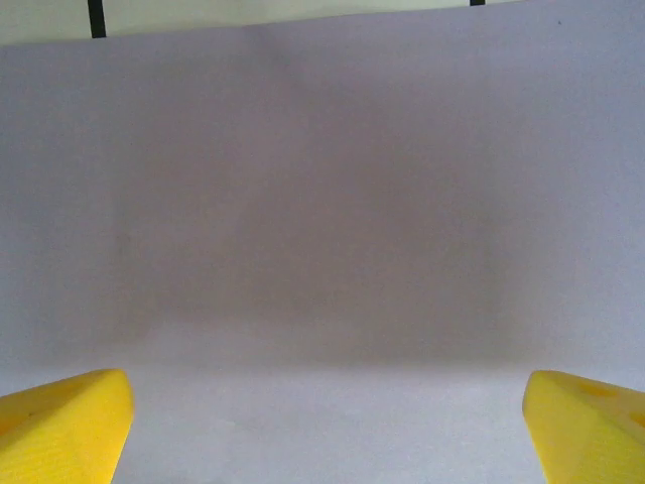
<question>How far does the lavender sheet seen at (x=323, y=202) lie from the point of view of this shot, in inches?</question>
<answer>Its depth is about 4.3 in.</answer>
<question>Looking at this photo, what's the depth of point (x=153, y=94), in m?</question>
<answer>Close to 0.107 m.</answer>
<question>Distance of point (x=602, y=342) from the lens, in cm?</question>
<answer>Estimated at 11.1 cm.</answer>
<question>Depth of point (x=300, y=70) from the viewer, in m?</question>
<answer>The depth is 0.106 m.</answer>
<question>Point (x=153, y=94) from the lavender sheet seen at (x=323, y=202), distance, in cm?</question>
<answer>I'd say 5.4 cm.</answer>
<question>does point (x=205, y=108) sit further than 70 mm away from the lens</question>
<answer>Yes.</answer>
